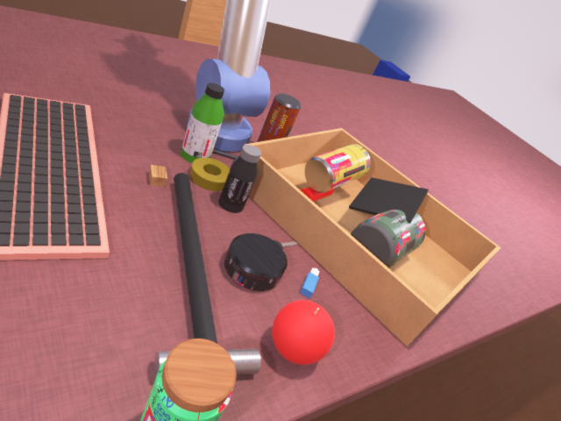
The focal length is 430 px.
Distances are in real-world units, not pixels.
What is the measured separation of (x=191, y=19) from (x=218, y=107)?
141.5cm

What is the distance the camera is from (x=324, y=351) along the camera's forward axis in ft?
1.617

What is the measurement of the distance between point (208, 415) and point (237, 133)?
0.589m

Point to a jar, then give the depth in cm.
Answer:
(390, 235), 66.6 cm

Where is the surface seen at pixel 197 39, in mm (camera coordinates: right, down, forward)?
(-385, -792, 2002)

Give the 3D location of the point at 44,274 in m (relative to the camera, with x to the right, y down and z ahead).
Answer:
(-0.268, 0.072, 0.489)

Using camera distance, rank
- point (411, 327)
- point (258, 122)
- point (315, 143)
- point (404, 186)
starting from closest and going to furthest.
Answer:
point (411, 327) → point (404, 186) → point (315, 143) → point (258, 122)

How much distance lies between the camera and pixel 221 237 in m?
0.645

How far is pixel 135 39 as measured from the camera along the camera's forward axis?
1105 millimetres

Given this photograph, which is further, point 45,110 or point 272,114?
point 272,114

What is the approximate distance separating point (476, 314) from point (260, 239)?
0.401 meters

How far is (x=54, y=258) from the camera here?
1.660 feet

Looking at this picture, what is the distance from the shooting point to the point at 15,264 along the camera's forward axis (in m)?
0.485

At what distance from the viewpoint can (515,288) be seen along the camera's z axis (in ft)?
2.767

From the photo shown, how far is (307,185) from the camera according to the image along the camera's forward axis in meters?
0.849

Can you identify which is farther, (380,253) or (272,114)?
(272,114)

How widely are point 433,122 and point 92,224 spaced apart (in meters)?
1.274

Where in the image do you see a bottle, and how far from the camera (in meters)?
(203, 124), 0.722 meters

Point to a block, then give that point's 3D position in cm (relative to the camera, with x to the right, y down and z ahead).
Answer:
(158, 175), at (-19.1, -5.4, 67.5)

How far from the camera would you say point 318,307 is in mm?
511
